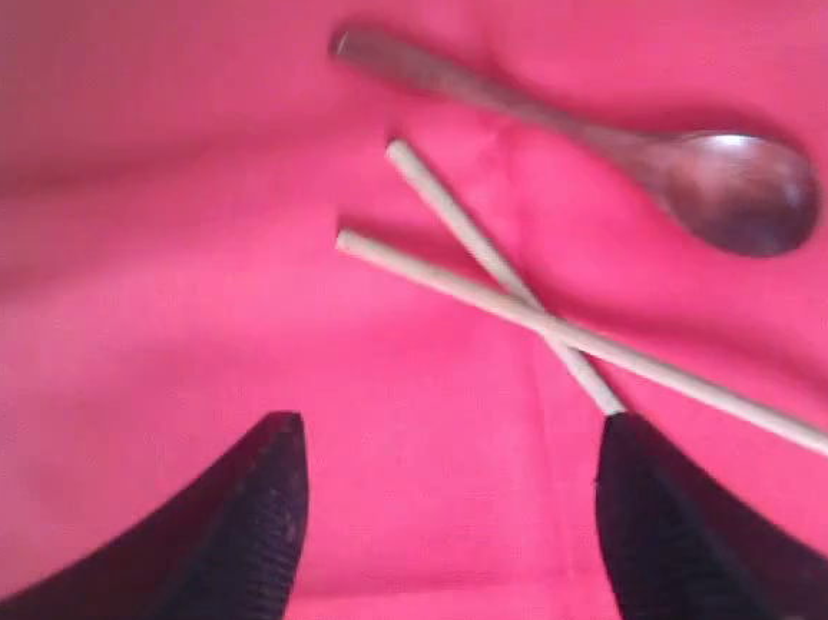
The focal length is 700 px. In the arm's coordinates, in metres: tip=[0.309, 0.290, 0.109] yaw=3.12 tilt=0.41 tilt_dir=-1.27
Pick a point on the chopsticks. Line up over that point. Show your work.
Chopsticks: at (545, 325)
Where the gripper would land: (496, 378)
Offset right in the picture ≈ 0.016 m
Offset up in the picture ≈ 0.018 m
Picture right, in the arm's axes = (cos(yaw), sin(yaw)) = (cos(3.12), sin(3.12)) = (-1.000, 0.022)
Picture up, in the arm's axes = (-sin(yaw), cos(yaw)) = (-0.022, -1.000)
Move = offset right × picture right + offset up × picture up = 0.016 × (-1.000, 0.022) + 0.018 × (-0.022, -1.000) = (-0.016, -0.018) m
New position = tip + move = (0.309, 0.290) + (-0.016, -0.018) = (0.293, 0.272) m
Length of the move = √((-0.016)² + (-0.018)²) = 0.024 m
Lined up already (within 0.02 m)? 0.024 ≥ 0.02, so no
